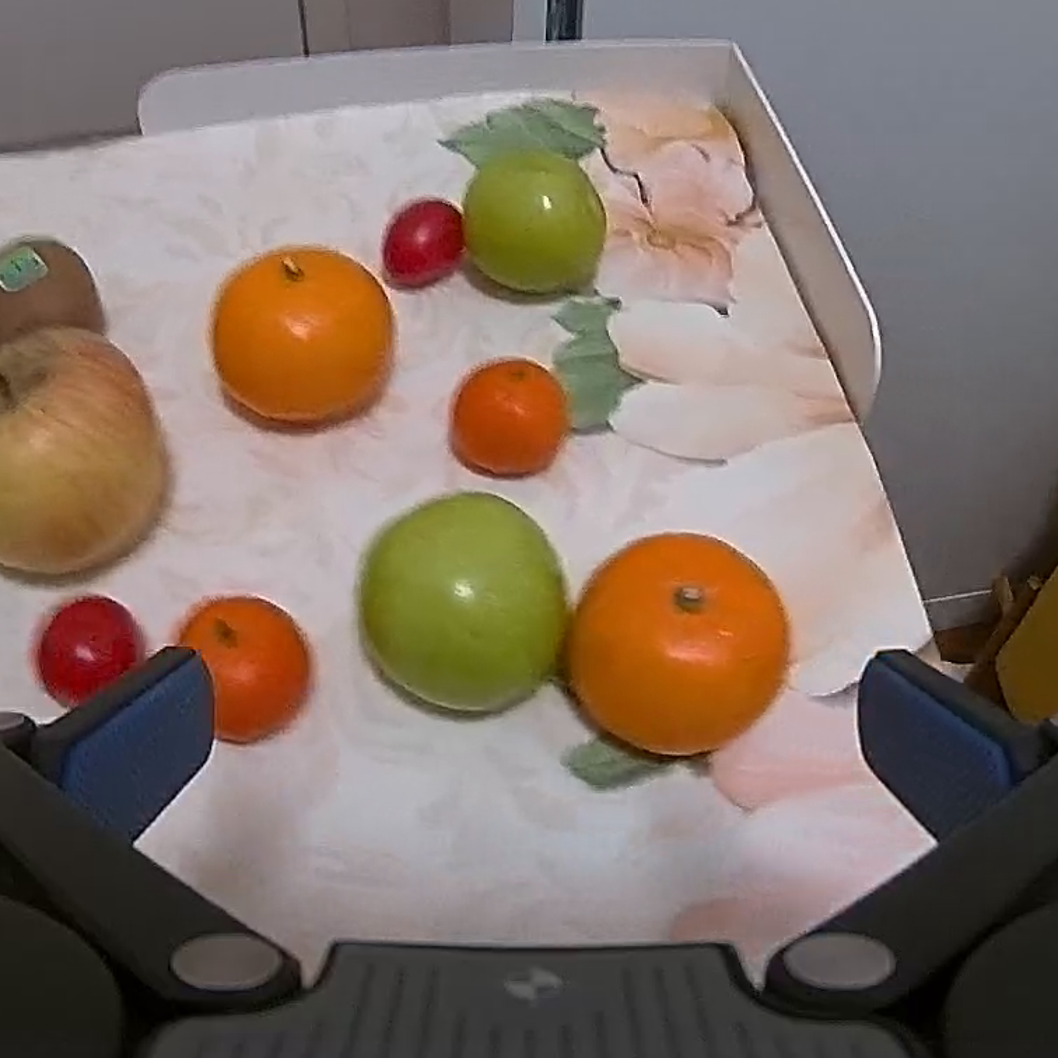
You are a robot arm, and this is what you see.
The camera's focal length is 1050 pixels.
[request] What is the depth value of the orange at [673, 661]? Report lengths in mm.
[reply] The depth is 247 millimeters.
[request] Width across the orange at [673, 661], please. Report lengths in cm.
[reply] Best guess: 5.7 centimeters.
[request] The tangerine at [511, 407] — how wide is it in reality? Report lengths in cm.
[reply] Just about 3.7 centimeters.
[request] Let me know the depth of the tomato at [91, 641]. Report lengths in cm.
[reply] The camera is 26.1 centimeters from the tomato at [91, 641].
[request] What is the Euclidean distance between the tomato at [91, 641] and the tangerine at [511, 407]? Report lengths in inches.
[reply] Just about 5.6 inches.
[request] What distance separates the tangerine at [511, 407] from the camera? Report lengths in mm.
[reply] The camera is 316 millimeters from the tangerine at [511, 407].
